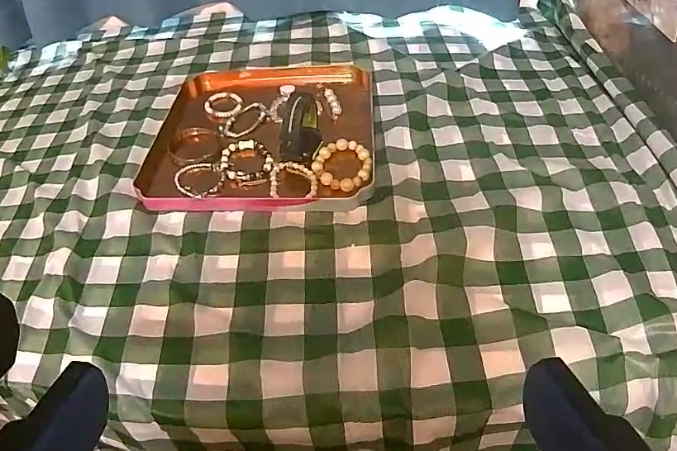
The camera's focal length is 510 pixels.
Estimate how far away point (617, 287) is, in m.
0.387
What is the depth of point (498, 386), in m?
0.347
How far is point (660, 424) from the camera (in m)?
0.321
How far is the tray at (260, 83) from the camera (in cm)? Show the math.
True size ≈ 25.6 cm
Edges: (155, 139), (373, 137)
Size in the image = √((373 − 155)² + (139 − 137)²) = 218 px
Depth = focal length × true size / size in the image = 510 × 25.6 / 218 = 59.9 cm
